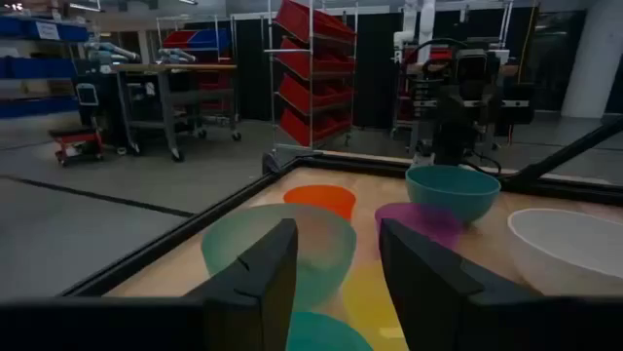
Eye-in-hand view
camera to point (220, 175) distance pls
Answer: 3.124 m
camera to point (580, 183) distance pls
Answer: 0.696 m
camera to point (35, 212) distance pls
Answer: 2.319 m
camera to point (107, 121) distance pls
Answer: 3.648 m
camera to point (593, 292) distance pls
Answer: 0.302 m
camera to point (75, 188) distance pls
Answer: 2.762 m
